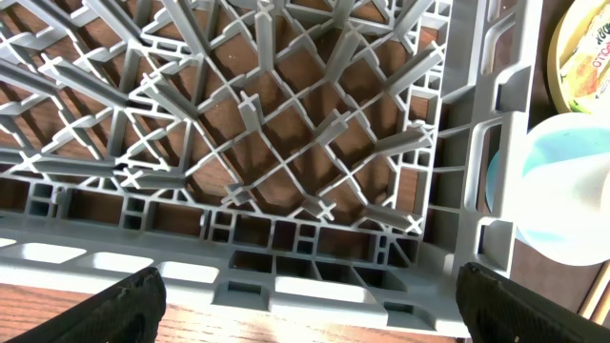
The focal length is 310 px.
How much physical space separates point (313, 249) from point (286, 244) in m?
0.023

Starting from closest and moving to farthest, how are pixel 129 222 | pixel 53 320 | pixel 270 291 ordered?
pixel 53 320
pixel 270 291
pixel 129 222

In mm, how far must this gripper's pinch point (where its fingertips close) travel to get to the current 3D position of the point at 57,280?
139

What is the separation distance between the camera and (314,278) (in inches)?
9.12

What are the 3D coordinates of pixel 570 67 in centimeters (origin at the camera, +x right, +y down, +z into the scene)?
(23.7, -9.5, 27.7)

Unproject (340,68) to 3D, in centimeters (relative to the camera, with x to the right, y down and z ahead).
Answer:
(2.4, -7.6, 22.7)

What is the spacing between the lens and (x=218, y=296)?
16.7 centimetres

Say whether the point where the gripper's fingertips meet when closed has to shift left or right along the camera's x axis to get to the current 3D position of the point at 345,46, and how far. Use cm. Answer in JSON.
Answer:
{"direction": "right", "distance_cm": 2.4}

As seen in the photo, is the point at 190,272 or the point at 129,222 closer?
the point at 190,272

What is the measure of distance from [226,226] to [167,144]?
3.29 inches

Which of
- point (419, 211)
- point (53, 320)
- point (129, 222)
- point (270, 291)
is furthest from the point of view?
point (419, 211)

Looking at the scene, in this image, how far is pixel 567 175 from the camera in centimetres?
22.4

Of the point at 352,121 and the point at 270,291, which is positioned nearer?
the point at 270,291

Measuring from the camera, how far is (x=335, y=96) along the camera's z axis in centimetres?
26.7

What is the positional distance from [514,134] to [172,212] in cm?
25.0

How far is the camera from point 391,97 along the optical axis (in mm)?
272

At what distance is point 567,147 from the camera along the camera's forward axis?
0.845 feet

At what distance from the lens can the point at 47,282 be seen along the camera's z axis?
0.153m

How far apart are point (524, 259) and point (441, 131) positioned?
0.143 m

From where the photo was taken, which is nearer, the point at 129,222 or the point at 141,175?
the point at 141,175

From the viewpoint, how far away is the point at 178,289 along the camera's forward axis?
16.0cm

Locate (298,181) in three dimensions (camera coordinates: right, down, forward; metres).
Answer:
(-0.008, 0.008, 0.263)

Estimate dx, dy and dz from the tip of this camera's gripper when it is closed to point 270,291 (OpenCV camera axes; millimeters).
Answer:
(-20, 34, 80)

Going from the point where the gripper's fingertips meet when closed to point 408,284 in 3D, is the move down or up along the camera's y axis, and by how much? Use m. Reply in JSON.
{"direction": "down", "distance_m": 0.048}

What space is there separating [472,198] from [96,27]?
0.324m

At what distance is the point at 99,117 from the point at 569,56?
16.02 inches

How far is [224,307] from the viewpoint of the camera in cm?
16.1
